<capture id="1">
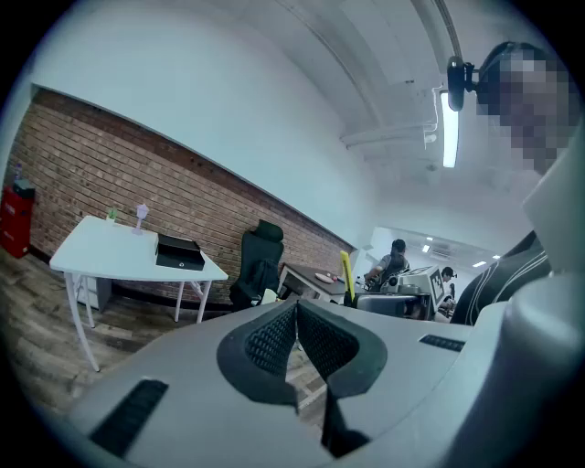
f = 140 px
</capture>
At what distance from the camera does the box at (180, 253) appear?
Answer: Approx. 63 centimetres.
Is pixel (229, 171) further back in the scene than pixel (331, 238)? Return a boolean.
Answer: False
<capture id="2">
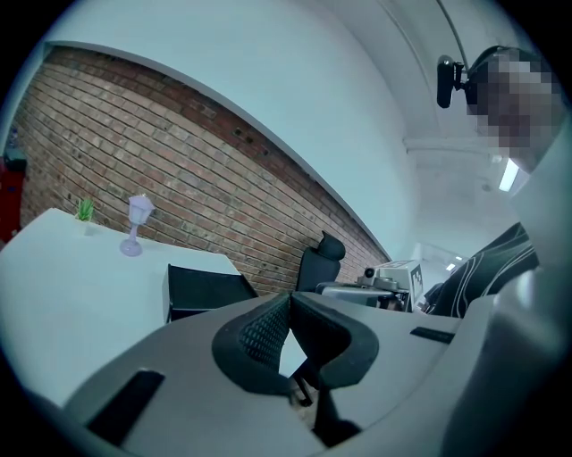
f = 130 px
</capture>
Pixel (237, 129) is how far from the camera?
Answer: Approx. 61 centimetres.
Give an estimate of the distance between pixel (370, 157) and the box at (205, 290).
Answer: Approx. 140 centimetres.
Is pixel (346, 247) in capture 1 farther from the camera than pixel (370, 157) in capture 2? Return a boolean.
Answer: True
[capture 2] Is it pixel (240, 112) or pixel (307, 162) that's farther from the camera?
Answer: Pixel (307, 162).
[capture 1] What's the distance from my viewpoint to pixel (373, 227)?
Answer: Approx. 302 centimetres.
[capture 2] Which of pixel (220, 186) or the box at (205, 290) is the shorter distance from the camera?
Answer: The box at (205, 290).
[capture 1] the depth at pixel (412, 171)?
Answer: Approx. 210 centimetres.
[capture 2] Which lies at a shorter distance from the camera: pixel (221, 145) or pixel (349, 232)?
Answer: Pixel (221, 145).
